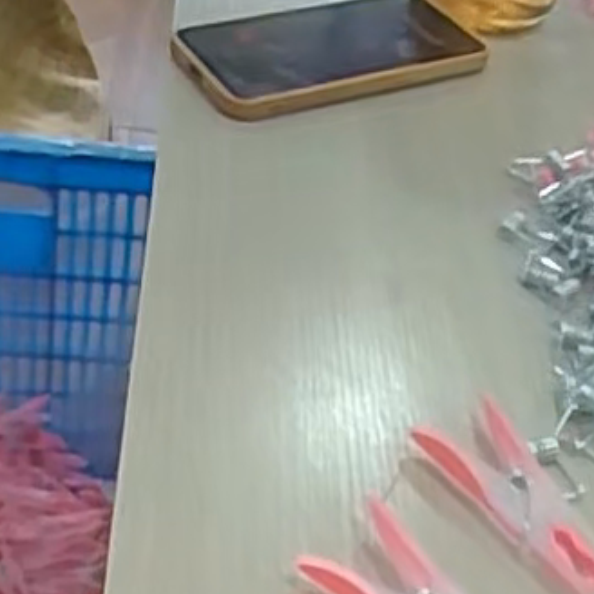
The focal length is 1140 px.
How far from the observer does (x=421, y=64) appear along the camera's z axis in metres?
0.572

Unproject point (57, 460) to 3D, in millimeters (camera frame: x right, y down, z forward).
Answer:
(-249, 169, 1207)

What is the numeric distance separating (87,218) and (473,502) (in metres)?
0.783

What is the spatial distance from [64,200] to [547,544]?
0.792 metres

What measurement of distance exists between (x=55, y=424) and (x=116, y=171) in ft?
1.095

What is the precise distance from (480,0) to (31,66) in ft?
3.172

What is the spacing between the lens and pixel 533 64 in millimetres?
593

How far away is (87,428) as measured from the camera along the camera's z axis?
49.91 inches

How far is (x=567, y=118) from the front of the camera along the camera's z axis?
1.936 ft

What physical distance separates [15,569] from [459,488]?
676 mm

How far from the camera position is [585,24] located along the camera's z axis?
66.0 centimetres

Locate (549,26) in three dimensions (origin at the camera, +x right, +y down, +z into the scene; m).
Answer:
(0.146, -0.157, 0.648)

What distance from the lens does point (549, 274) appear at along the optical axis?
471mm

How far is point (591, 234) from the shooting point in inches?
18.83

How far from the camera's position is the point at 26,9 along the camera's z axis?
1447 millimetres

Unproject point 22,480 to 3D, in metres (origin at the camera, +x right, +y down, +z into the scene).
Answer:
(-0.262, 0.175, 1.113)

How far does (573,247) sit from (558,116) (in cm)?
13.4

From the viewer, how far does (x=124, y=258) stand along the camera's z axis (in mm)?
1141
